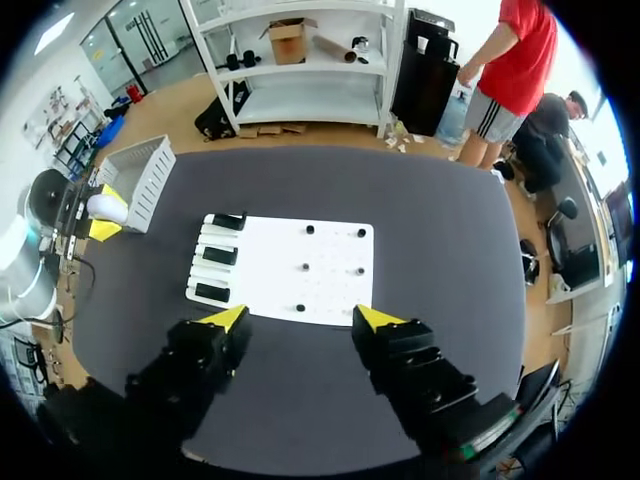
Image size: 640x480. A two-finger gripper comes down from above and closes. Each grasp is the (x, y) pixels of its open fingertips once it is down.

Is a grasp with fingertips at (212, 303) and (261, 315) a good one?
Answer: No

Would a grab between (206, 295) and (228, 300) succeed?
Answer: No

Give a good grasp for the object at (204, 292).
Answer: [[215, 307], [220, 281]]

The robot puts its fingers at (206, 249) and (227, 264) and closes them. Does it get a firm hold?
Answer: No

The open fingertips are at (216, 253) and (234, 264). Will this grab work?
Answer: No

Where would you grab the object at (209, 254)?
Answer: [[223, 270], [227, 246]]

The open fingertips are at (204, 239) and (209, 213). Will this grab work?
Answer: No

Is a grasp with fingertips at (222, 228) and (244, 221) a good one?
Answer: No

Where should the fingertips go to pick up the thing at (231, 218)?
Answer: [[230, 236], [236, 213]]

